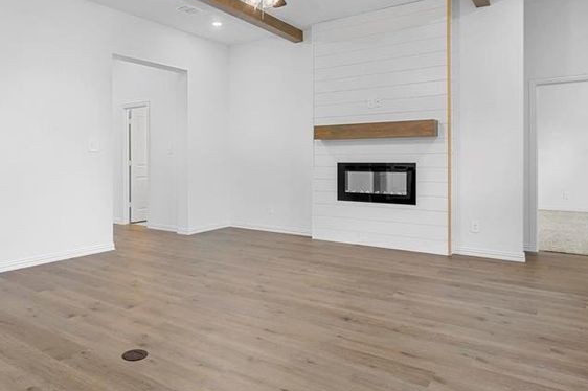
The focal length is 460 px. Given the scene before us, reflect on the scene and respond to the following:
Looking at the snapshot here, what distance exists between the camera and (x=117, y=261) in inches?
190

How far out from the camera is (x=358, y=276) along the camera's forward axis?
4497 millimetres

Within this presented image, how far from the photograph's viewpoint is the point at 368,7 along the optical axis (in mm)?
5623

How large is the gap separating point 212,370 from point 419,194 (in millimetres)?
3825

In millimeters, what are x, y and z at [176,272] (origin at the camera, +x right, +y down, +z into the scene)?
(-1150, 739, 4473)

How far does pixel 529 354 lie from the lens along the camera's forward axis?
9.45 feet

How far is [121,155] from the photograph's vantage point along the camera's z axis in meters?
7.60

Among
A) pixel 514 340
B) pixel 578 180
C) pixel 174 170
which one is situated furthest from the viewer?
pixel 578 180

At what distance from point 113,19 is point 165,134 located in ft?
6.98

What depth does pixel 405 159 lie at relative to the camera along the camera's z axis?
5774mm

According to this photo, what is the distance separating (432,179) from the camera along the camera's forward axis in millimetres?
5612

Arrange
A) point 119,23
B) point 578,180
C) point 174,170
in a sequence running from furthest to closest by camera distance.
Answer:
point 578,180
point 174,170
point 119,23

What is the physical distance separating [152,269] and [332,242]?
2538 mm

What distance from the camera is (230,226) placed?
7356 mm

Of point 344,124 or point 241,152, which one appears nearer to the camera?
point 344,124

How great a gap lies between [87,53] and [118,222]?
11.6 ft

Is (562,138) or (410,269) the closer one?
(410,269)

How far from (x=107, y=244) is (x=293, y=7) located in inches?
142

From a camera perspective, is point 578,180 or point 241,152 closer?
point 241,152

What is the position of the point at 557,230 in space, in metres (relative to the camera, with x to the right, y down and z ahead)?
(3.82, 0.48, 7.46)

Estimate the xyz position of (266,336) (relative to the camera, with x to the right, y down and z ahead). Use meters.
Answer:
(-0.19, 0.87, 2.98)

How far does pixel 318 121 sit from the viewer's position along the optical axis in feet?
20.6

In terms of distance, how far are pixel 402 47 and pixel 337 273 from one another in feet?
9.41
